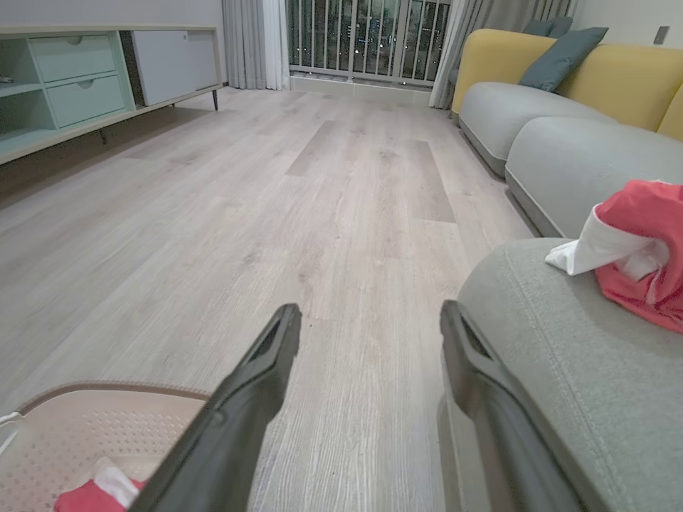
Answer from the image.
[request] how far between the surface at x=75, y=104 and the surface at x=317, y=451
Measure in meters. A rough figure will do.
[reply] 1.54
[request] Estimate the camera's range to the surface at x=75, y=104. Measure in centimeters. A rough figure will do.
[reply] 138
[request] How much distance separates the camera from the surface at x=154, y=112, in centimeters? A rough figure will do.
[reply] 249
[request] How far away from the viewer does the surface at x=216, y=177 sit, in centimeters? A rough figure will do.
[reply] 156
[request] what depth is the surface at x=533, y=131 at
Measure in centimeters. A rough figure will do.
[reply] 138
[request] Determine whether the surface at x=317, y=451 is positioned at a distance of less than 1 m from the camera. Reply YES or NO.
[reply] YES.
